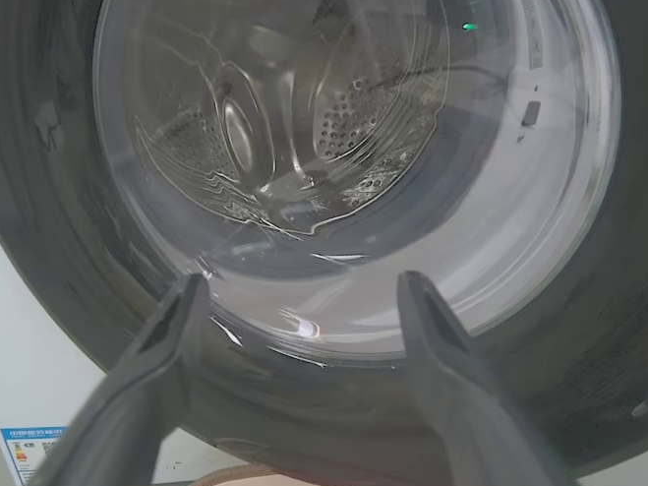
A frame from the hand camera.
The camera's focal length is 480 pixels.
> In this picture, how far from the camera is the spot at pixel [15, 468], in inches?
Roughly 19.9 inches.
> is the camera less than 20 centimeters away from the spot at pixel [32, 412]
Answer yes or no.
No.
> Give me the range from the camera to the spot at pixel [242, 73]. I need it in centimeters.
Approximately 38.9 centimeters.
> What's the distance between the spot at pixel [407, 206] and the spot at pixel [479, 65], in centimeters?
roughly 13.6 centimeters
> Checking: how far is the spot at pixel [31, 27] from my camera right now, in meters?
Close to 0.291 meters.
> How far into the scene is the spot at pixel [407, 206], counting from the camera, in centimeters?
I'd estimate 46.6 centimeters.
